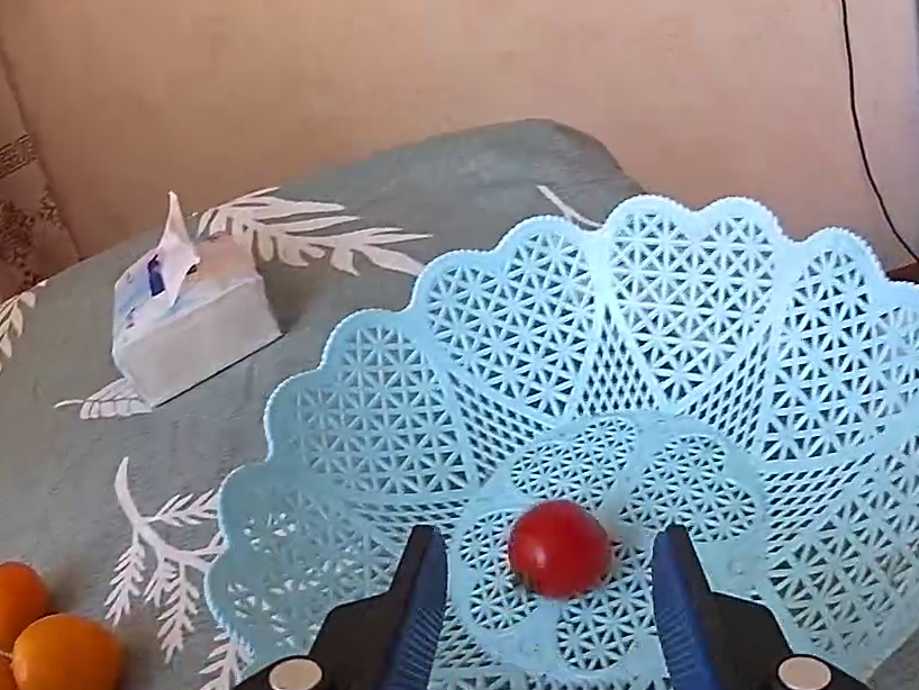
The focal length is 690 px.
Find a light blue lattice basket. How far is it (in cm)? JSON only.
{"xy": [716, 374], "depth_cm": 23.6}
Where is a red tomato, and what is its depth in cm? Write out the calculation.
Location: (560, 547)
Edge pixels: (524, 514), (595, 584)
Apparent span = √((595 - 524)² + (584 - 514)²) = 100 px
Real span ≈ 2.8 cm
Distance from the camera = focal length · real span / apparent span = 690 · 2.8 / 100 = 19.3 cm
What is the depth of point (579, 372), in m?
0.262
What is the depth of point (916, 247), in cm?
144.1
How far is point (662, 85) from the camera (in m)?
1.146
